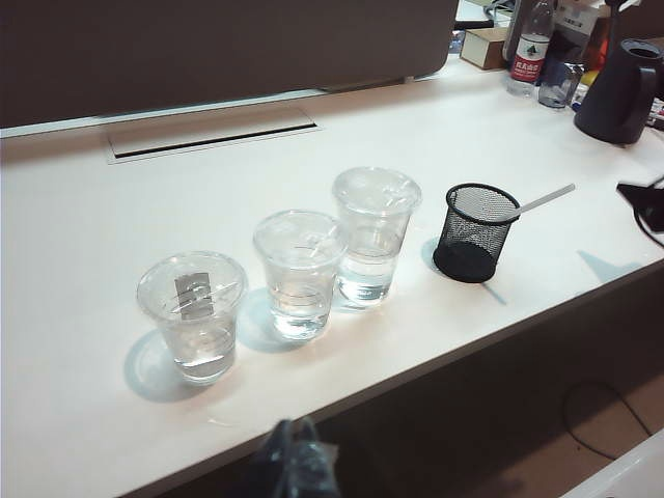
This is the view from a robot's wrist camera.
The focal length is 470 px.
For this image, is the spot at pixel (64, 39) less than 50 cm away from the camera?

no

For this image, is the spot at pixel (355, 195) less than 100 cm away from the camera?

yes

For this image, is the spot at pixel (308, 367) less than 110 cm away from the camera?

yes

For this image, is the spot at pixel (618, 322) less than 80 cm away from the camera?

no

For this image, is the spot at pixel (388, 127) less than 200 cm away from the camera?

yes

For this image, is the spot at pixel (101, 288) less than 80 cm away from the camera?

yes

